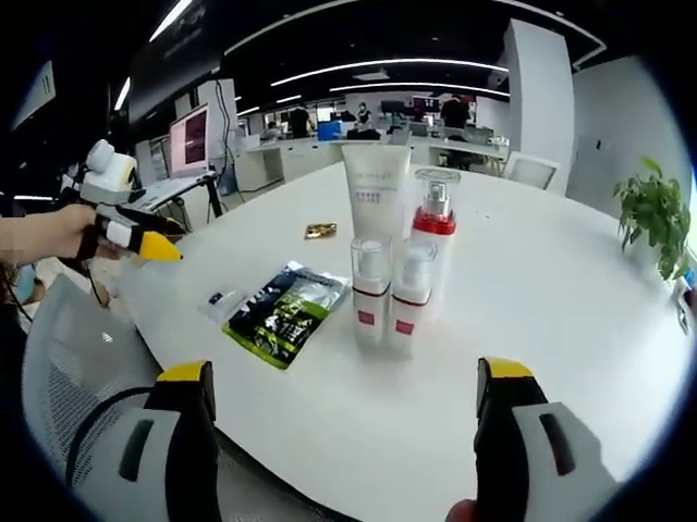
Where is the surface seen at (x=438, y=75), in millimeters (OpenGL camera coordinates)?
(2227, 4476, -3817)

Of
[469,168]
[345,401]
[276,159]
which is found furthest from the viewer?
[276,159]

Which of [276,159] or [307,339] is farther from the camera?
[276,159]

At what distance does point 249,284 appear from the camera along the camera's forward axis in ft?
1.104

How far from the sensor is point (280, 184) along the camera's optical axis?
3598 mm

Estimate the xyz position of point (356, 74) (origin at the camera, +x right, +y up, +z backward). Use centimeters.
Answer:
(27.3, 452.6, -418.4)

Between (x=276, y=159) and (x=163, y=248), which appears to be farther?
(x=276, y=159)

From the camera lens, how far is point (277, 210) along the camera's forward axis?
0.606 meters

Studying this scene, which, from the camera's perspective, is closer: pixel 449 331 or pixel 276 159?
pixel 449 331

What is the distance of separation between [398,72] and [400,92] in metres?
0.599

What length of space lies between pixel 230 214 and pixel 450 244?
634 mm

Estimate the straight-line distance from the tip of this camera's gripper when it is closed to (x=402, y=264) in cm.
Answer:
7.1

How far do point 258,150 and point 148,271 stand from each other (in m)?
3.241

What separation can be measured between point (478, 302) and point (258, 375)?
0.279 m

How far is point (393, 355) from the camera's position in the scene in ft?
0.716

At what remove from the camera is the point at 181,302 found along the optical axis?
1.002 ft

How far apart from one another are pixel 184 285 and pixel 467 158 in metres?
3.424

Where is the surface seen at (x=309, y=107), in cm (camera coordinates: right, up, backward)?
(-88.2, 386.0, -474.7)

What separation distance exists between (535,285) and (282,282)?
395 mm

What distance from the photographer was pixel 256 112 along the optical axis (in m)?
4.467

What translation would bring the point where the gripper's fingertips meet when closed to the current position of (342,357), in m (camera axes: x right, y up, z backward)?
(-0.014, -0.042, -0.095)

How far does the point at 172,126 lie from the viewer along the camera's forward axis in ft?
2.004

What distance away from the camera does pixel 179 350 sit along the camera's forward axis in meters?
0.226

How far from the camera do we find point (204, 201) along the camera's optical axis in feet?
6.144

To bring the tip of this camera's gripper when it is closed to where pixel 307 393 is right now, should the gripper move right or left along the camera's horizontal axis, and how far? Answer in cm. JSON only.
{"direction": "left", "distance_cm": 4.7}

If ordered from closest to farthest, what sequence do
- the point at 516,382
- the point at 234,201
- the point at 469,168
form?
1. the point at 516,382
2. the point at 469,168
3. the point at 234,201

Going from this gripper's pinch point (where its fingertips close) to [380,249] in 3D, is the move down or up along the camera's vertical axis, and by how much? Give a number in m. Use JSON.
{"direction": "up", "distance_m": 0.064}
